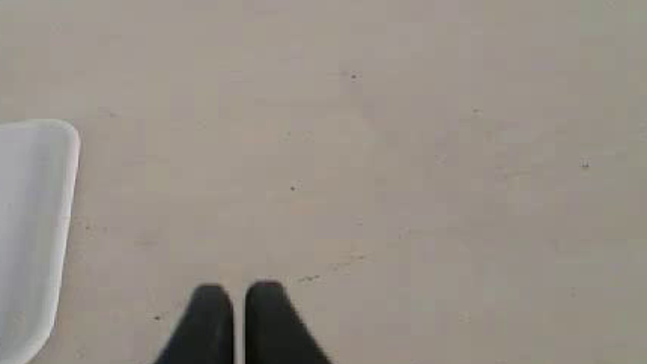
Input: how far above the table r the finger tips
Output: 17cm
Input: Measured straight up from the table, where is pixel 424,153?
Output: 0cm
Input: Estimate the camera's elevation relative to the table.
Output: 26cm
